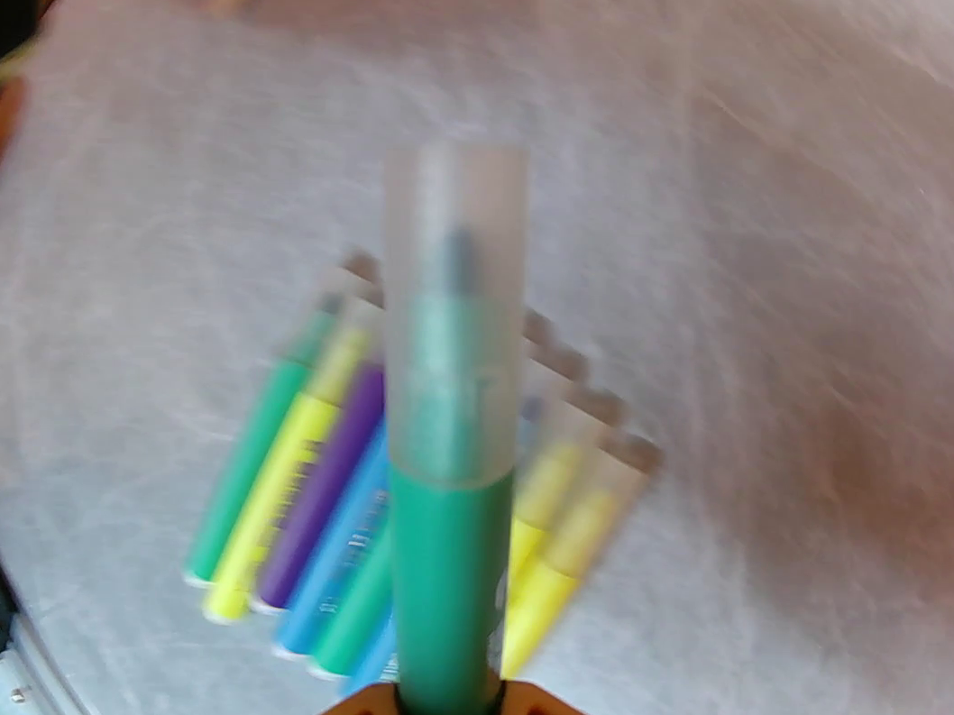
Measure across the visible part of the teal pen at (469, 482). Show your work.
True size ≈ 1.3 cm
Edge pixels: (391, 480), (512, 484)
Apparent size = sqrt((512 - 391)^2 + (484 - 480)^2) = 121 px
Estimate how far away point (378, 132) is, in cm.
21.1
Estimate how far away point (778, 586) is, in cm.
15.0
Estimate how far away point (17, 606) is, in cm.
28.3
